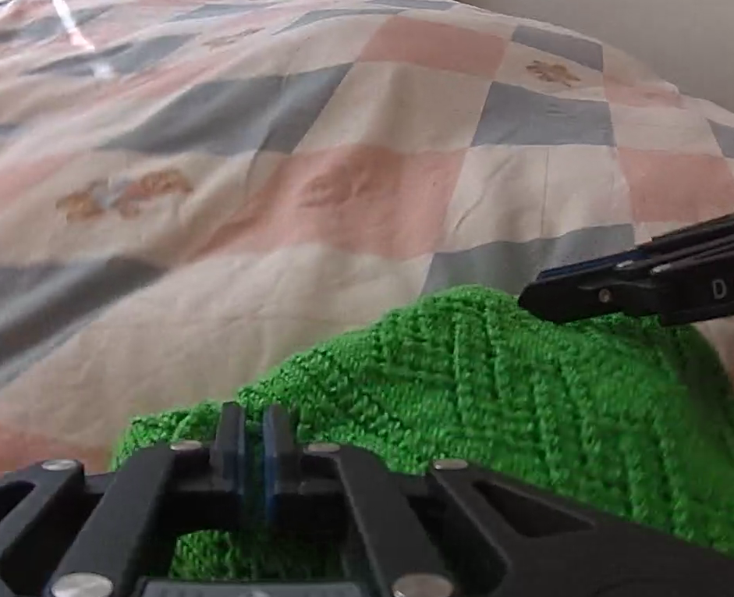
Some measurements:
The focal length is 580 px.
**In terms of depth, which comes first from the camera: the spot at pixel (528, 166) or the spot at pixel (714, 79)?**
spot at pixel (528, 166)

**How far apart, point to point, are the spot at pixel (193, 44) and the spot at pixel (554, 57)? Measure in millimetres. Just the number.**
431

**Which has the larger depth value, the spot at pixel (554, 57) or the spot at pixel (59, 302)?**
spot at pixel (554, 57)

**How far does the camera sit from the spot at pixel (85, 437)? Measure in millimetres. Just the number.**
174

